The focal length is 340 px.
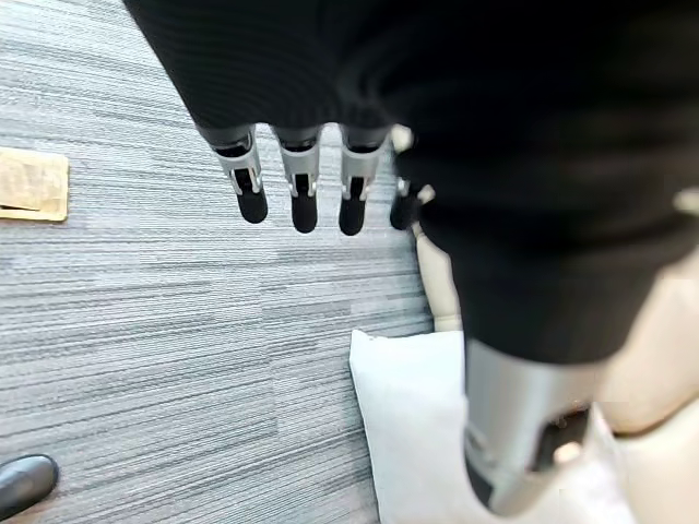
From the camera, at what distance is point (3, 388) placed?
1.396ft

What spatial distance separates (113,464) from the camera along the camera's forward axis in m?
0.465

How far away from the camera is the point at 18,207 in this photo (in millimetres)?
465

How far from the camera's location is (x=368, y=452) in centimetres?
64.1

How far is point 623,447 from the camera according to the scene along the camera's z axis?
1.509ft

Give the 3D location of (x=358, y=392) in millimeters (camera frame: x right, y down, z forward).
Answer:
(3, 214, 657)

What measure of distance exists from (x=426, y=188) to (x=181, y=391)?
568 mm

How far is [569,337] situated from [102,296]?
0.599 metres

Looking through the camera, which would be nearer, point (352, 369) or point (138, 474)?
point (138, 474)

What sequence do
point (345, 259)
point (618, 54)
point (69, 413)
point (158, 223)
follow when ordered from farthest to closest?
point (345, 259), point (158, 223), point (69, 413), point (618, 54)

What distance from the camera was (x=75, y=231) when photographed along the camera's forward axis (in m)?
0.495

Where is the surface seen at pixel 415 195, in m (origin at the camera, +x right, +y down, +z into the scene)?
(0.020, -0.030, 0.118)

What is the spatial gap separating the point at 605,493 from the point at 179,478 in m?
0.568

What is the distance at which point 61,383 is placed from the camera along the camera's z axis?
0.455 meters

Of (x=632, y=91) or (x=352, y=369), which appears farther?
(x=352, y=369)

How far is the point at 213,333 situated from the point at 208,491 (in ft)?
0.776

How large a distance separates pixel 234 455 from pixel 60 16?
0.758 m

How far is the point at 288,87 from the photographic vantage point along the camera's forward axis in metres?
0.072

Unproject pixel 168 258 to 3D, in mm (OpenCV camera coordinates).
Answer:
(-302, -38, 548)

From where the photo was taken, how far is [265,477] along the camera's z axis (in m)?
0.557

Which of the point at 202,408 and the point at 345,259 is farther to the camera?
the point at 345,259

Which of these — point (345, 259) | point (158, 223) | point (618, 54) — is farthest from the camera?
point (345, 259)

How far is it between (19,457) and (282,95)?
59.4 centimetres
